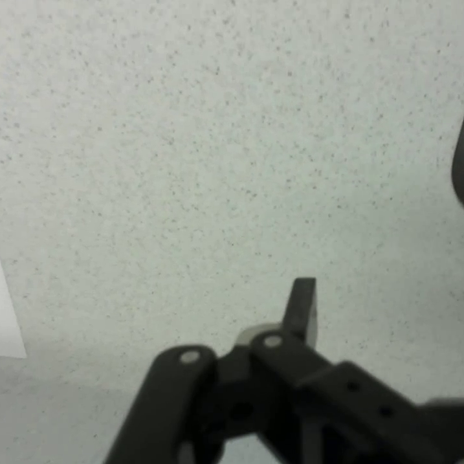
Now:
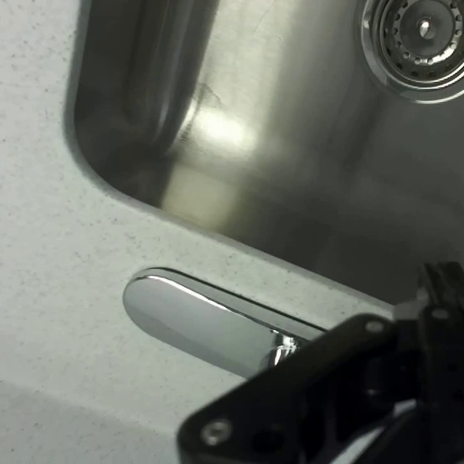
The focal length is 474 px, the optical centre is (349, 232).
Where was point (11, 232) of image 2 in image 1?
[387, 286]
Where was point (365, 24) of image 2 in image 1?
out of view
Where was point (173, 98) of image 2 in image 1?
hidden
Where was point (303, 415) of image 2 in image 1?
on the gripper
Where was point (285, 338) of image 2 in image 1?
out of view
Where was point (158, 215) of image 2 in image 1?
out of view
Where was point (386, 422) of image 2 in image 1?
on the gripper
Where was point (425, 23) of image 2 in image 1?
out of view
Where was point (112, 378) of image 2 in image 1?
out of view
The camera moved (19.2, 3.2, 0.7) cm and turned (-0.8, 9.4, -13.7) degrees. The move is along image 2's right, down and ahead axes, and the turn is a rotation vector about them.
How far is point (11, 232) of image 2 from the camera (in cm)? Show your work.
In image 1: (387, 286)
Lens distortion: small
Without the rotation = (387, 286) rotated by (0.8, -9.4, 13.7) degrees = (297, 278)
Parallax in x = 297 - 11 = 286 px
Pixels from centre = 297 - 349 = -52 px
Depth = (focal length × move right - pixels from centre × move ahead) / parallax = (474 × 19.2 - (-52) × 0.7) / 286 = (9100.8 - (-36.4)) / 286 = 9137.2 / 286 = 31.9 cm
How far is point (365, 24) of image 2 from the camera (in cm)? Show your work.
In image 1: out of view, so can't triangulate
Depth ≈ 39.2 cm
